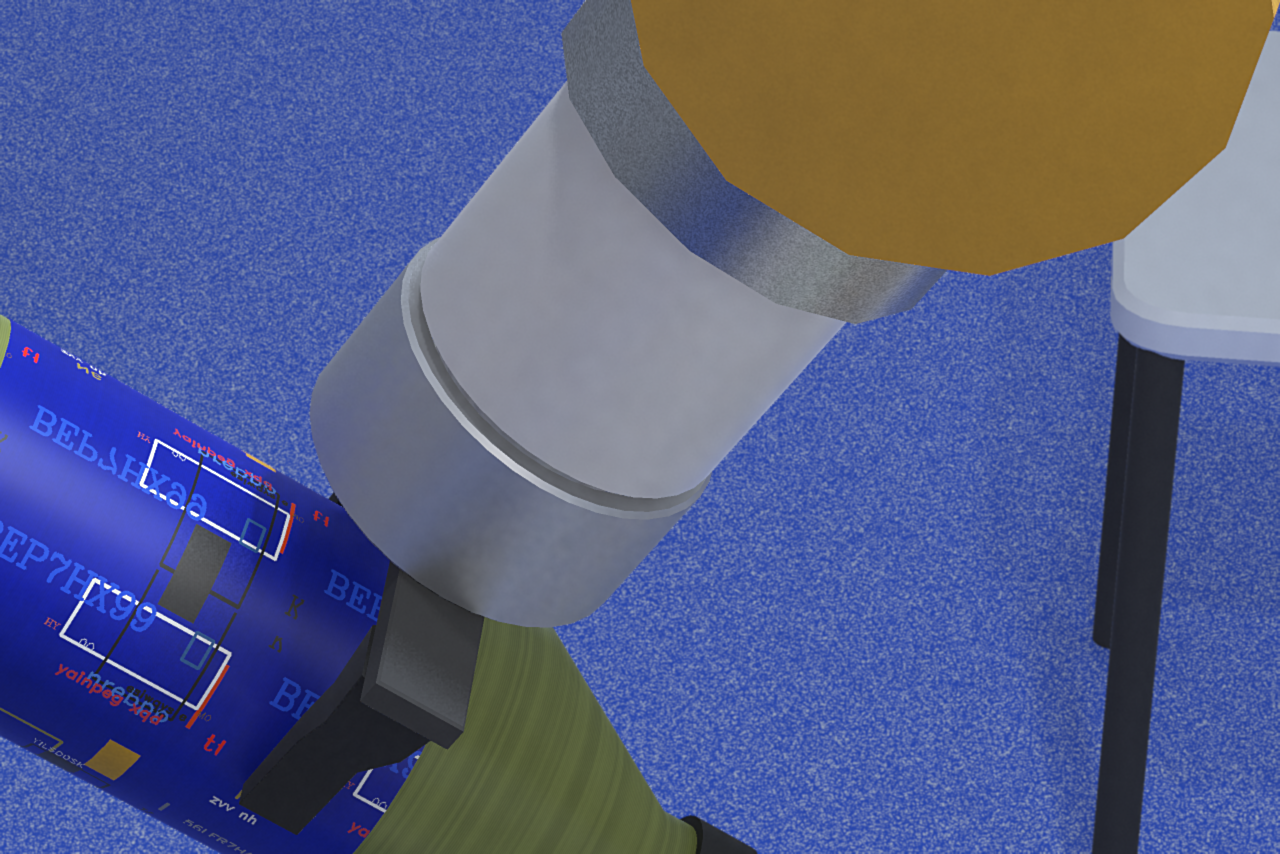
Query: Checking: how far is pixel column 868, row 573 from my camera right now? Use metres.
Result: Roughly 3.01 m from the viewpoint.
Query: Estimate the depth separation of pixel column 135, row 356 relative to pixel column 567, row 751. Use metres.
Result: Around 2.52 m deeper.
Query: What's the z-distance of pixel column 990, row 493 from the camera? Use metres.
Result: It's about 3.12 m away.
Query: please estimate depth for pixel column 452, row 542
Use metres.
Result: Looks like 0.70 m.
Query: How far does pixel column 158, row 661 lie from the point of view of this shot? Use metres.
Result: Estimated at 0.73 m.
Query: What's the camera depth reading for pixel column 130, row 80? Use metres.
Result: I'd say 3.73 m.
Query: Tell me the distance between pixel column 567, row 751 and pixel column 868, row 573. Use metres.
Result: About 2.26 m.
